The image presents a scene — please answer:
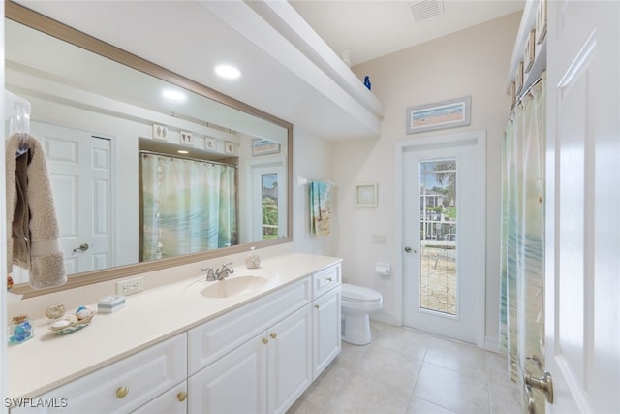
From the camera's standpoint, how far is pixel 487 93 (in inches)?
90.2

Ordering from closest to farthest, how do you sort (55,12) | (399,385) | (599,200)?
(599,200) → (55,12) → (399,385)

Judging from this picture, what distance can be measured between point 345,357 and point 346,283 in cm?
87

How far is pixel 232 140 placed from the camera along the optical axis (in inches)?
77.2

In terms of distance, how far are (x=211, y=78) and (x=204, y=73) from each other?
0.06 meters

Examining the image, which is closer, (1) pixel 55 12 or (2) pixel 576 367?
(2) pixel 576 367

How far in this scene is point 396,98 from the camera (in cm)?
271

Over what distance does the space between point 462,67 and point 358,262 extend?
2.24 metres

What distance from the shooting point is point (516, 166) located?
1.66m

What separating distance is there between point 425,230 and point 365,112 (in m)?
1.35

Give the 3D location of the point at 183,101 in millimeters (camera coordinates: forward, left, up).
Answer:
(1599, 798, 666)

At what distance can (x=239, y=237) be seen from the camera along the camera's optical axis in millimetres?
2008

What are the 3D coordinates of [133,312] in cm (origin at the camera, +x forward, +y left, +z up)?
(110, 77, -46)

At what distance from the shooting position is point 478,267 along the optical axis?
7.73 ft

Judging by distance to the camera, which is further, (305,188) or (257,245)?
(305,188)

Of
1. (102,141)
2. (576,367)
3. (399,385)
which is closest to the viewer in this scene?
(576,367)

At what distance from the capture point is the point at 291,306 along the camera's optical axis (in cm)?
159

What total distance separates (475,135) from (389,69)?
44.5 inches

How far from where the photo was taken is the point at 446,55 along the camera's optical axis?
2463 millimetres

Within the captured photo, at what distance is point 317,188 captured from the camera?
2.67m

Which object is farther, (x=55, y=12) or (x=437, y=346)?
(x=437, y=346)

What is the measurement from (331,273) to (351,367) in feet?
2.62

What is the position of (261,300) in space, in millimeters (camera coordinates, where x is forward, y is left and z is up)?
(1354, 262, -497)
